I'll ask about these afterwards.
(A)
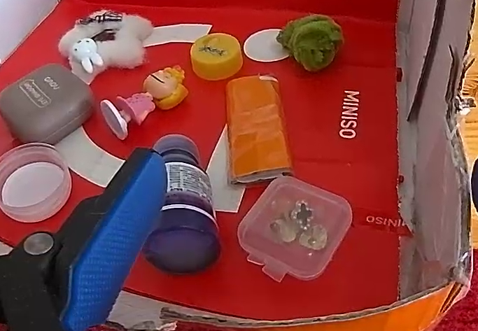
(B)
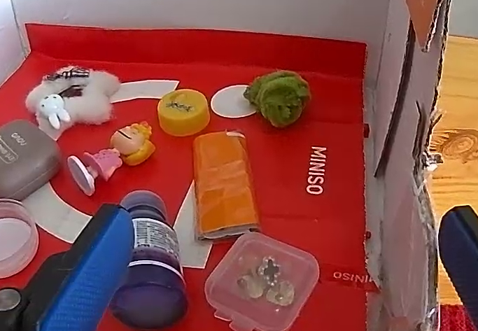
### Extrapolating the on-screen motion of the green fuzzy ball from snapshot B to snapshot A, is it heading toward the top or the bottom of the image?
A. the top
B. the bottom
A

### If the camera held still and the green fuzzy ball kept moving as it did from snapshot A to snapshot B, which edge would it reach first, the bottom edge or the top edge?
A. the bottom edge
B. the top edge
A

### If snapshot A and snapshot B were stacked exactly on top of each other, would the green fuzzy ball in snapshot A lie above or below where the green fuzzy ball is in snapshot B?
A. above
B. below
A

